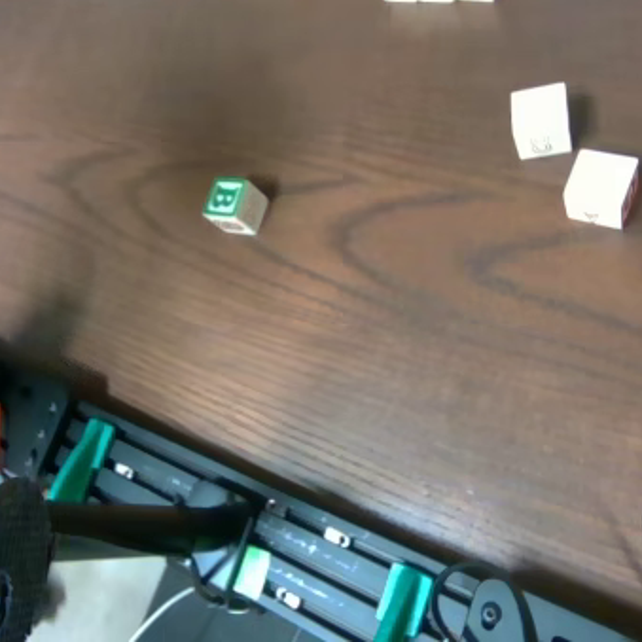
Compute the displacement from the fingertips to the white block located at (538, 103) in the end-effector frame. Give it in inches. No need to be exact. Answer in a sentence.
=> The arm brings its fingertips to the white block located at (538, 103) by translating the gripper 4 in right, 1 in up and 12 in forward.
